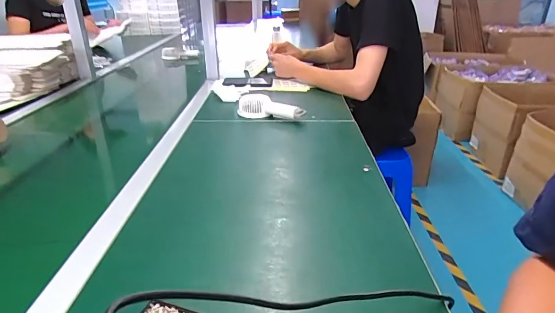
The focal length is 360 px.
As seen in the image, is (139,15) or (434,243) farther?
(139,15)

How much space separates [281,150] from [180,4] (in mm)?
1500

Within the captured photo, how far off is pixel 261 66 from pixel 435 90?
5.666 feet

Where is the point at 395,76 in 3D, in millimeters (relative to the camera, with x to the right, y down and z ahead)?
(382, -258, 1171)

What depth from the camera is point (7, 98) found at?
97.8cm

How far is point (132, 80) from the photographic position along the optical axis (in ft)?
5.375

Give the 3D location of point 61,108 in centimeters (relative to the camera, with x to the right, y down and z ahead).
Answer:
(-63.6, -13.9, 106.7)

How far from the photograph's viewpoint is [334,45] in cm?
136.4

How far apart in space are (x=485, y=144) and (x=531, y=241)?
1830mm

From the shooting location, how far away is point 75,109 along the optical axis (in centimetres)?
110.8

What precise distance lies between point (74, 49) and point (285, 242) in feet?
3.261

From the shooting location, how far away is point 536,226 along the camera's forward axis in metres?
0.341

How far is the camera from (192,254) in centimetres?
44.6

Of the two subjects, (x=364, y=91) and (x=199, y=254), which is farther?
(x=364, y=91)

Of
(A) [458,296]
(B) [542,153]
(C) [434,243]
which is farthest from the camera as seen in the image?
(B) [542,153]

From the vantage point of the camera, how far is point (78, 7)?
3.372 feet

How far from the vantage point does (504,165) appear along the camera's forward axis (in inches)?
72.11

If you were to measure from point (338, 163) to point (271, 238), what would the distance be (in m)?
0.258

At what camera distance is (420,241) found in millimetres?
1526

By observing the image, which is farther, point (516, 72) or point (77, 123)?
point (516, 72)

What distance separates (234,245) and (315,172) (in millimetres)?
245

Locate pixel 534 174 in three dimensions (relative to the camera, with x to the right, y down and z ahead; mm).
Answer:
(1231, 85, 1739)

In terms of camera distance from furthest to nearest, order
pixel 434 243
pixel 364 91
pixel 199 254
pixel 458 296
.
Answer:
1. pixel 434 243
2. pixel 458 296
3. pixel 364 91
4. pixel 199 254
